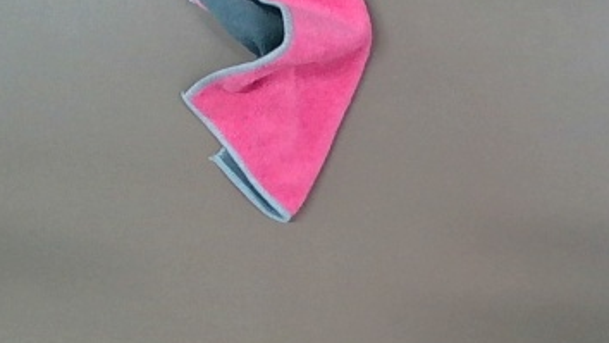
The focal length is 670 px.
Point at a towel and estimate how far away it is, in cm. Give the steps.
Location: (274, 107)
Edges: (187, 90), (360, 74)
Apparent size = sqrt((360 - 187)**2 + (90 - 74)**2) = 174 px
Actual size ~ 14.2 cm
Depth = focal length * actual size / apparent size = 670 * 14.2 / 174 = 54.7 cm
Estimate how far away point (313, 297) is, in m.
0.584
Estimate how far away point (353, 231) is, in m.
0.573
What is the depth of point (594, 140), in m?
0.557
